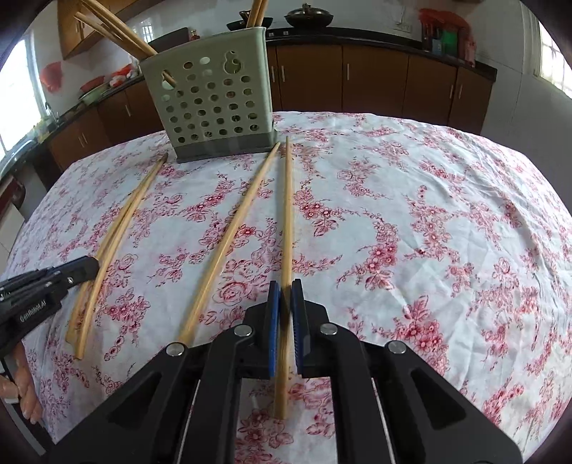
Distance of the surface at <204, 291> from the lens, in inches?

5.0

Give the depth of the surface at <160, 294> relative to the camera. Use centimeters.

13.2

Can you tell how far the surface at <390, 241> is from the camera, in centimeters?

14.7

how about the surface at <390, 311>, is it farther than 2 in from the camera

yes

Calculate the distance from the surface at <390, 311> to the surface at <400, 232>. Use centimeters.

6.4

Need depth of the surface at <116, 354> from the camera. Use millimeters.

101

